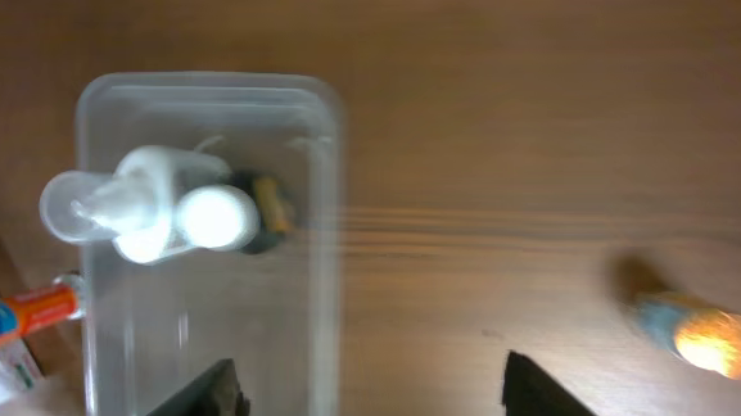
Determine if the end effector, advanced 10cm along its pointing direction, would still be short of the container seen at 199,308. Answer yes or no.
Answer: Yes
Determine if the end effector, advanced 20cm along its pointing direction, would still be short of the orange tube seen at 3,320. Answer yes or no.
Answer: No
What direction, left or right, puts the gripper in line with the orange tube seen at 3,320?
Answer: Left
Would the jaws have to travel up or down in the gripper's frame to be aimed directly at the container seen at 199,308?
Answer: Down
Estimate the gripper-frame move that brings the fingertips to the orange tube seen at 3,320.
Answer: 21.7cm to the left, 8.5cm down, 13.4cm forward
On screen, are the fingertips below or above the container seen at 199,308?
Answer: Below
